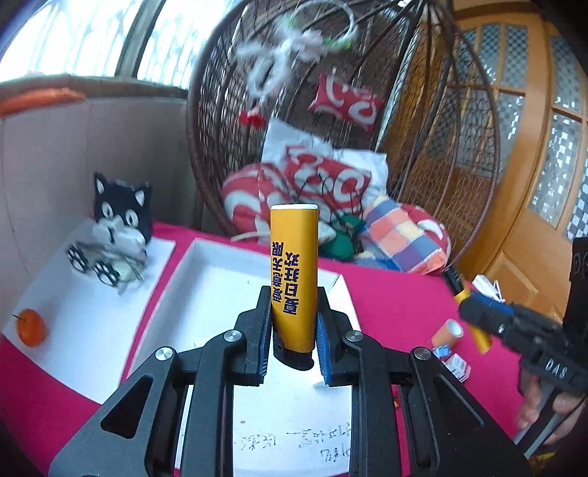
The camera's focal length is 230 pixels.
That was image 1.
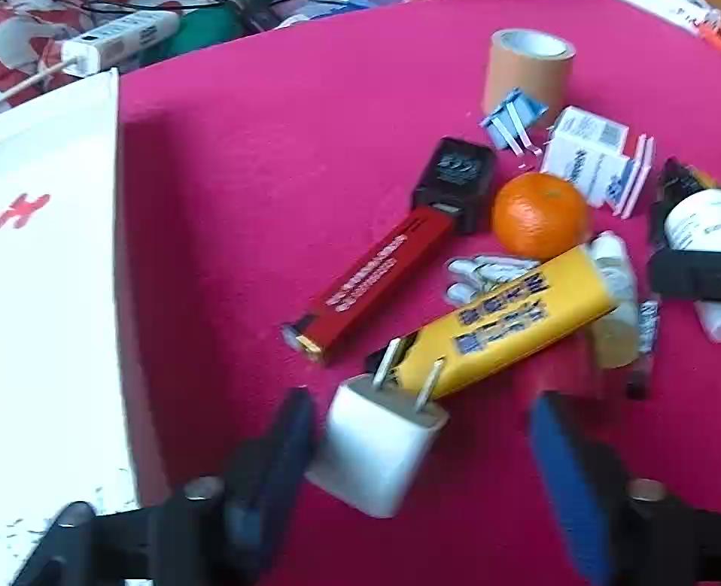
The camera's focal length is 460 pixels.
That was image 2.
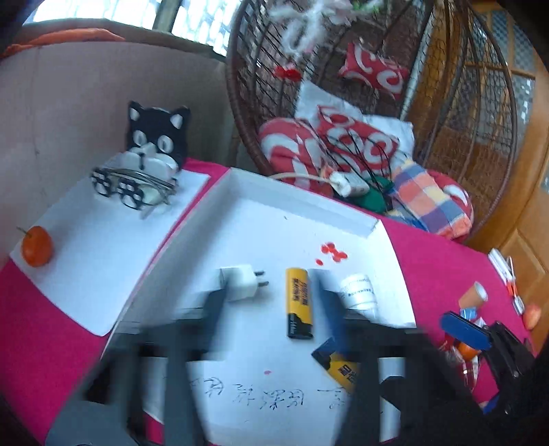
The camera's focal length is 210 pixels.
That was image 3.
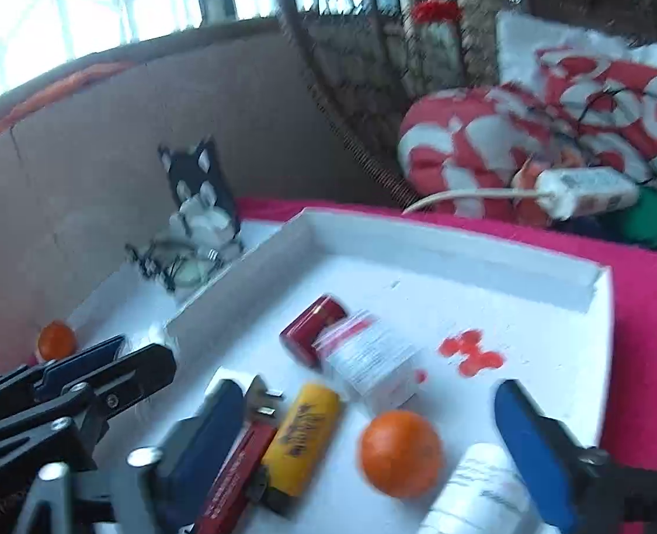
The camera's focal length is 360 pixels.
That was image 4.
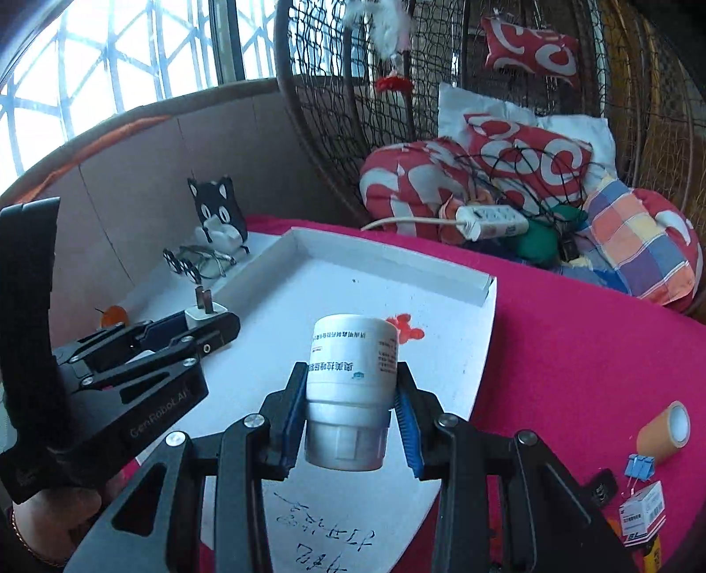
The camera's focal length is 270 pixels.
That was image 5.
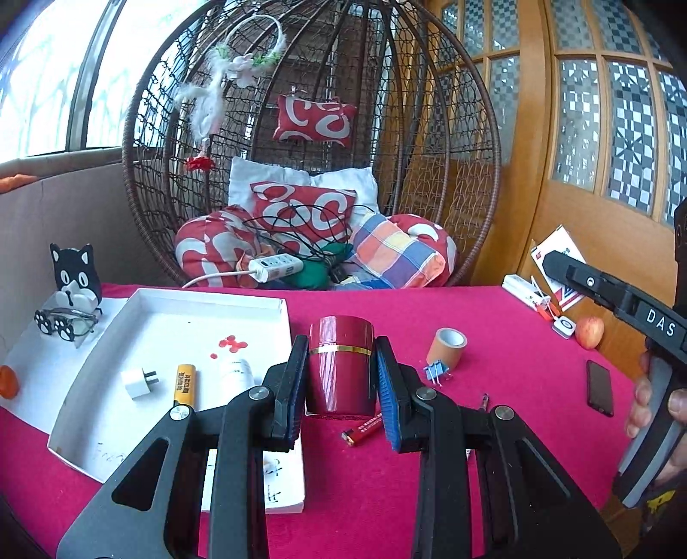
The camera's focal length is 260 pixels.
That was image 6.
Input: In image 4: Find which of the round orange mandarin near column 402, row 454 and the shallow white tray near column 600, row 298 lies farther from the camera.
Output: I think the shallow white tray.
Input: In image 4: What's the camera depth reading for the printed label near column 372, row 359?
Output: I'd estimate 17.4 centimeters.
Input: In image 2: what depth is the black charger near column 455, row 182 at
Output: About 18.5 centimeters.
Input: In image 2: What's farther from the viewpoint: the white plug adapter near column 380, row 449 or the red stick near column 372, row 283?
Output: The red stick is further away.
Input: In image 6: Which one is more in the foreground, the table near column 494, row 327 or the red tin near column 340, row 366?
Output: Closer: the red tin
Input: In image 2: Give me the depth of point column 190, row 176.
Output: 22.7 centimeters.
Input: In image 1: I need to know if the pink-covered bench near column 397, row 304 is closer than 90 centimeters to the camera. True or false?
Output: True
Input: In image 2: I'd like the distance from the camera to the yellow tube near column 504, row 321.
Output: Estimated at 12.3 centimeters.
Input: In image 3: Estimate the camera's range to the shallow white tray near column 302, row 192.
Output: About 31.1 centimeters from the camera.
